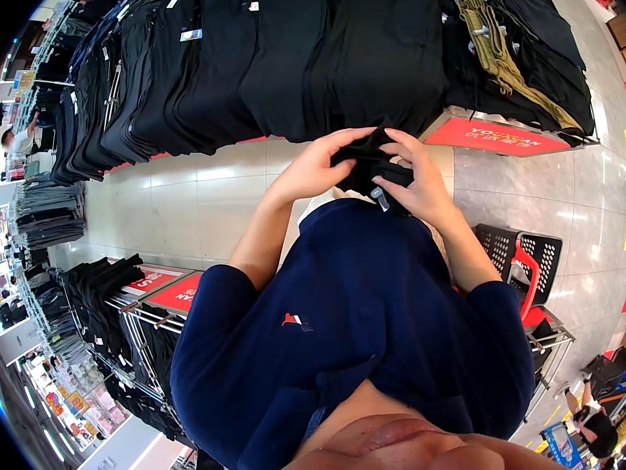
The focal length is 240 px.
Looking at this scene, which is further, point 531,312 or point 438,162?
point 438,162

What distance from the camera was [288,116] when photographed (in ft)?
2.261

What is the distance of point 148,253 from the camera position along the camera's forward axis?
1837 mm

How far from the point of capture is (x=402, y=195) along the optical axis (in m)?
0.309

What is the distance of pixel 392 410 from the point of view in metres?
0.158

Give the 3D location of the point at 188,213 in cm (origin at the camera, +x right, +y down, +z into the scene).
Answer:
(-96.4, -16.2, 168.7)

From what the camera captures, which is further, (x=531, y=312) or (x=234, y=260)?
(x=531, y=312)

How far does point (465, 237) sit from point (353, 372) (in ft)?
0.837

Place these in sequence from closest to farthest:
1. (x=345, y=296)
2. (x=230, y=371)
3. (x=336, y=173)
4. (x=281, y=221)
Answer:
(x=230, y=371) < (x=345, y=296) < (x=336, y=173) < (x=281, y=221)

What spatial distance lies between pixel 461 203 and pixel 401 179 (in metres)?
1.254

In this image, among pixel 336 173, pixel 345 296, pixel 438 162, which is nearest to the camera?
pixel 345 296

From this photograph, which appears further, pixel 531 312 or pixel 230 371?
pixel 531 312

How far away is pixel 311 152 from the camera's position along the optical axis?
30.2 cm

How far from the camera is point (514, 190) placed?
113.9 centimetres

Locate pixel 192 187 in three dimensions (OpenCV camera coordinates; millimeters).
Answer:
(-912, -357, 1632)

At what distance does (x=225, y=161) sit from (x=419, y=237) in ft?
4.864

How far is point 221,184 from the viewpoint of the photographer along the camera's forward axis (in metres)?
1.606

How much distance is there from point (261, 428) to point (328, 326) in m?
0.131

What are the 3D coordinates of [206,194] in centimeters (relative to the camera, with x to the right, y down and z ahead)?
(-78.4, -29.1, 162.8)

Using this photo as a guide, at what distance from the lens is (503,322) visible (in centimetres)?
21.4

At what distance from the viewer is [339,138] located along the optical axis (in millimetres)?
297

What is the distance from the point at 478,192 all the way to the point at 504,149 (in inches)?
13.50

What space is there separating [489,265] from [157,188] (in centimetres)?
215.8
